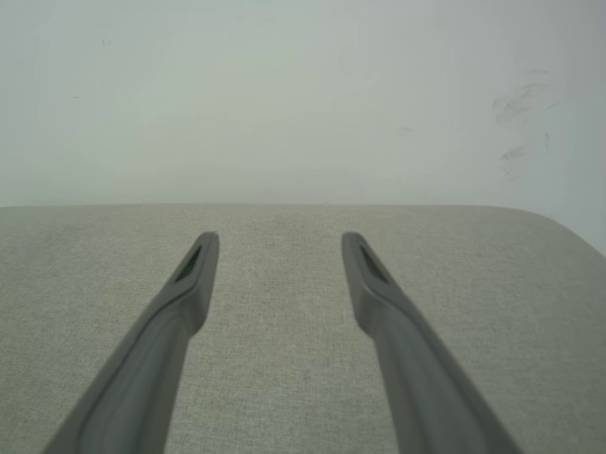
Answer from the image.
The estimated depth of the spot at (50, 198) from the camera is 692 millimetres.
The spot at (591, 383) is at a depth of 234 millimetres.
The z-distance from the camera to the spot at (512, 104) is 560 millimetres.
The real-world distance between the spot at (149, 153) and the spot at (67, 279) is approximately 382 millimetres.
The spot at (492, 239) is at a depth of 395 millimetres.
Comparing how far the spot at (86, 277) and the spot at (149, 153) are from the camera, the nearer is the spot at (86, 277).
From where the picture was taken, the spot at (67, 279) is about 318 millimetres away.
